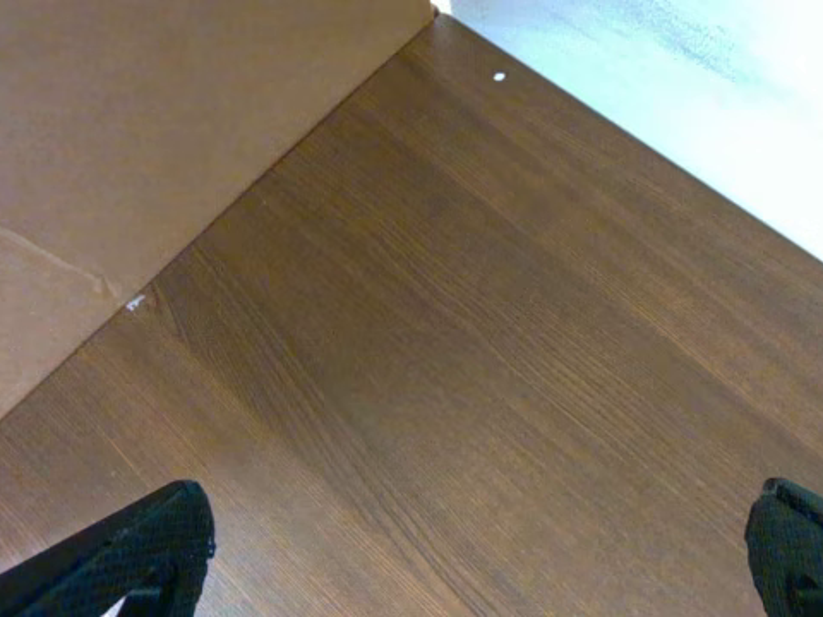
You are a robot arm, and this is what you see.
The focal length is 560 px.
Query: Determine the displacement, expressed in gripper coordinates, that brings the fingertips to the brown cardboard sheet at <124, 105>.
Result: 26.1 cm left, 3.1 cm up, 34.4 cm forward.
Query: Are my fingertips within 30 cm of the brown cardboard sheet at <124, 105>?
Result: Nope.
